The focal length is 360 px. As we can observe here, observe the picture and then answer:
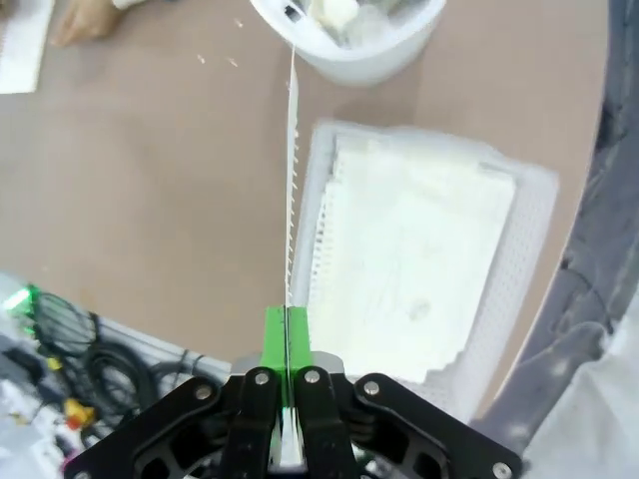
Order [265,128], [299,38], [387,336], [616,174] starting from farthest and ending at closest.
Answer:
[616,174], [387,336], [265,128], [299,38]

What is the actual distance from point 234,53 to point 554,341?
157.4 cm

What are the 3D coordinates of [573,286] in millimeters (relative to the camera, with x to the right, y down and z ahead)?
(1025, 160, 1214)

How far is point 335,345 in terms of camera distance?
0.392 meters

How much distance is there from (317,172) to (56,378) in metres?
0.860

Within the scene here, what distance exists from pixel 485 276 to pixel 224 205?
0.298 meters

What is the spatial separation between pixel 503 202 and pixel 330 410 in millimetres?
324

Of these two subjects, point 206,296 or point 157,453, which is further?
point 206,296

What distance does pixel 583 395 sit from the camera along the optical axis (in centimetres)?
123.4

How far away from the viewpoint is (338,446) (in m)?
0.078

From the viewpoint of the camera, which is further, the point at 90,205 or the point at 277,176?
the point at 90,205

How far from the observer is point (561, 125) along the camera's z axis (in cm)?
30.8

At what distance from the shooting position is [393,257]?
0.370m

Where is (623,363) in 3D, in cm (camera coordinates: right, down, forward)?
(126.8, 48.7, 107.4)

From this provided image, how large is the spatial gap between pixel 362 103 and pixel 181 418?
32.6 centimetres

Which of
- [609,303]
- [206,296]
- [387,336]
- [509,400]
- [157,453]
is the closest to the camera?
[157,453]

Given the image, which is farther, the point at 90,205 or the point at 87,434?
the point at 87,434

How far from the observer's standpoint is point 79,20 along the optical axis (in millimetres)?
294

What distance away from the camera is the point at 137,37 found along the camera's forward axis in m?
0.347

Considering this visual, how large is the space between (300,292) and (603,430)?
4.989 ft

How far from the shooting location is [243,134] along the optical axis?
1.203ft

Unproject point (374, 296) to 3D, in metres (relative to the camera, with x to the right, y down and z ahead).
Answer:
(0.058, 0.053, 0.382)

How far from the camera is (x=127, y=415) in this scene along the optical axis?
71.2 cm
